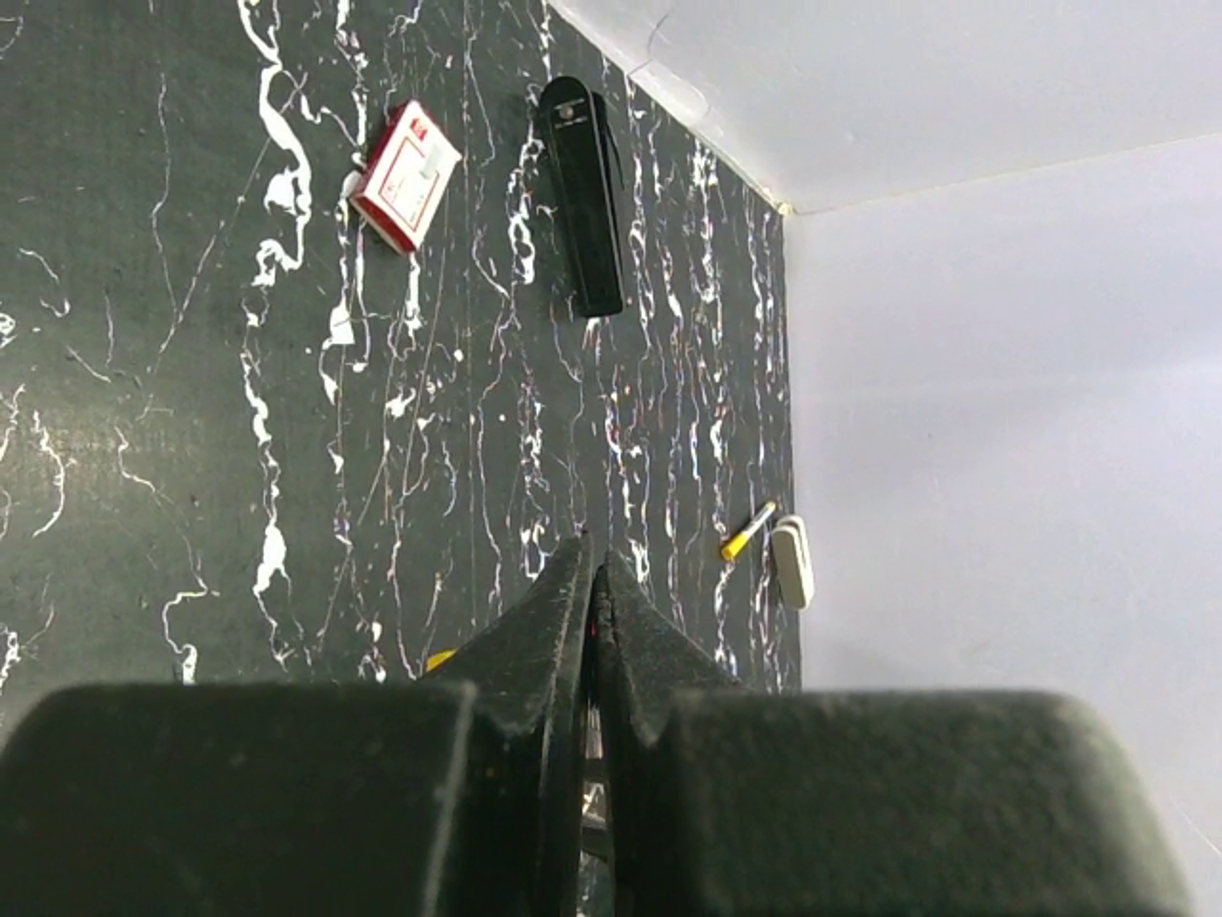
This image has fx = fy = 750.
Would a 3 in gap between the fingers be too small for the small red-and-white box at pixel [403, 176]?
no
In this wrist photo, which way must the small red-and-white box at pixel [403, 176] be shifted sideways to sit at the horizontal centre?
right
